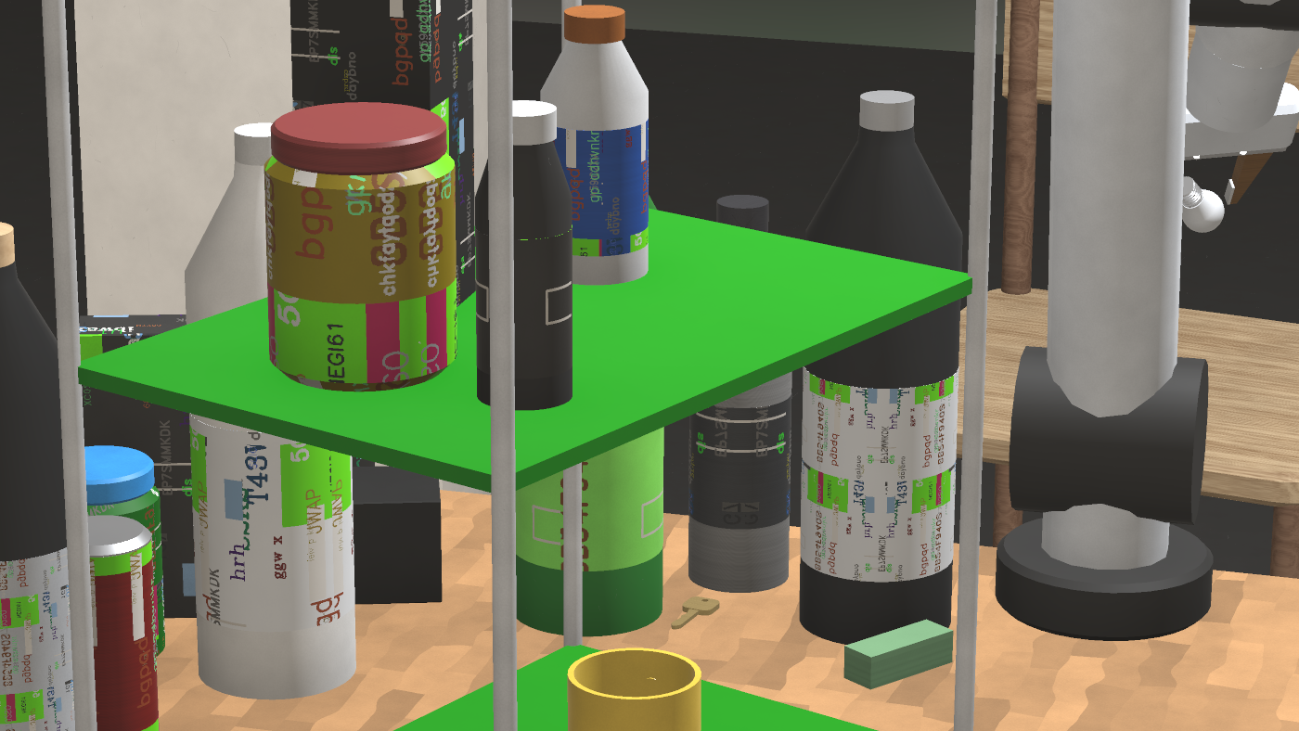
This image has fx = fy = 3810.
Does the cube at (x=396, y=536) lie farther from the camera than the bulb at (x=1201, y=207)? No
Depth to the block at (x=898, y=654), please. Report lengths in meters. Roughly 2.11 m
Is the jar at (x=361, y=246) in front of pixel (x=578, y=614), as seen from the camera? Yes
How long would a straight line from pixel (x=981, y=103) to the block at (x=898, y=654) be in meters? Roughly 0.37 m
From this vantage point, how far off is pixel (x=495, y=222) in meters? Roughly 1.59 m
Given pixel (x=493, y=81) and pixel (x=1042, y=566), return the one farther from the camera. Pixel (x=1042, y=566)
